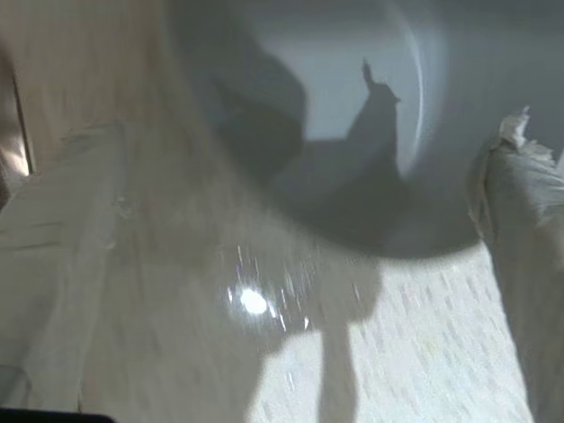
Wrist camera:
Who is nearer to the camera, the point at (192,252) or the point at (371,310)?
A) the point at (192,252)
B) the point at (371,310)
A)
Can you tell how far the point at (90,103) is from the camera?
A) 15.8 cm
B) 7.2 cm
A)
At what distance from the camera does the point at (266,355) appear?
A) 18.6 cm
B) 36.7 cm
A)
I'd like the distance from the camera to the point at (182,22).
A) 9.7 cm
B) 3.1 cm
C) 5.5 cm
D) 17.4 cm
D)
Camera distance of the point at (57,23)?
A) 15.5 cm
B) 91.9 cm
C) 28.0 cm
D) 50.7 cm
A)
What's the camera's distance to the point at (120,18)?
A) 7.4 cm
B) 16.1 cm
B)
The point at (182,22) to the point at (192,252), how far?
A) 11.7 cm
B) 7.0 cm
B)
